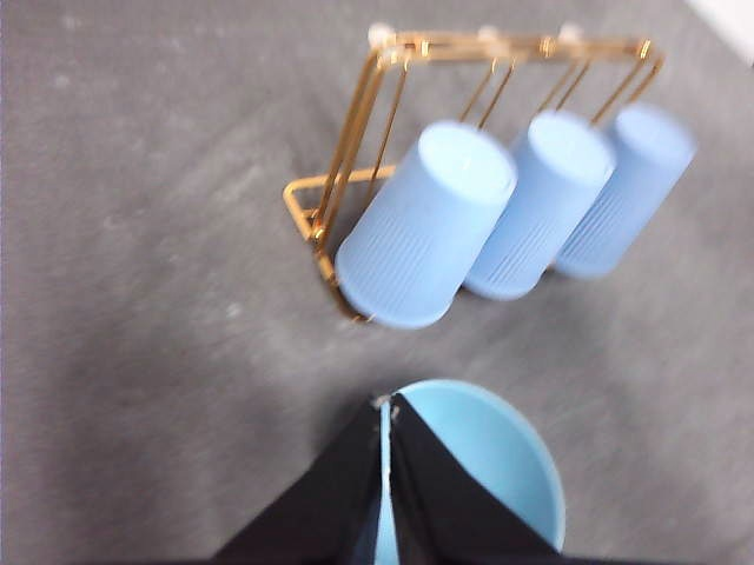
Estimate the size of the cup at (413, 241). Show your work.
True span ~ 12.8 cm
Edge pixels: (372, 316), (476, 129)
Span in pixels = sqrt((476 - 372)**2 + (316 - 129)**2) = 214 px
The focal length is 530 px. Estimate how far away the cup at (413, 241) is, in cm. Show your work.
Distance from the camera = focal length * true span / span in pixels = 530 * 12.8 / 214 = 31.7 cm
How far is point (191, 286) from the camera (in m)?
0.364
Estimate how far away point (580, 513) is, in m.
0.361
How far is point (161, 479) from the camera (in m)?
0.298
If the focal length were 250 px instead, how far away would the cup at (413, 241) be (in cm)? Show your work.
Distance from the camera = focal length * true span / span in pixels = 250 * 12.8 / 214 = 15.0 cm
